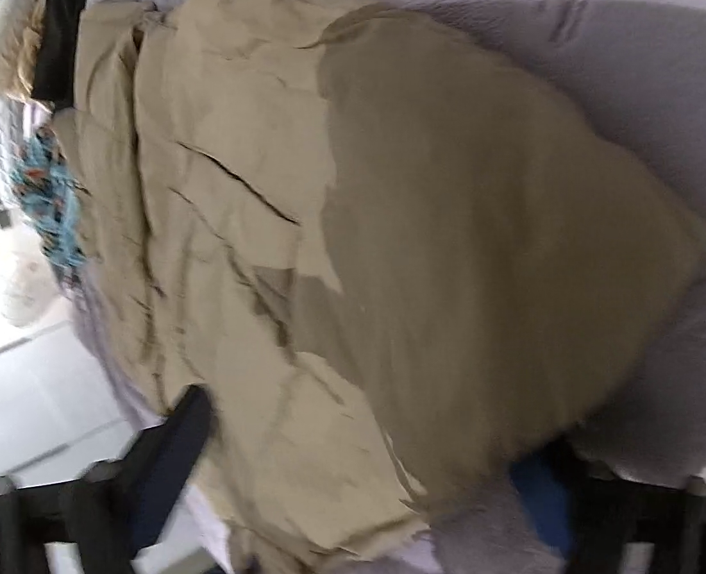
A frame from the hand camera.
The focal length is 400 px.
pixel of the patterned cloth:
(51, 193)
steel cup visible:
no
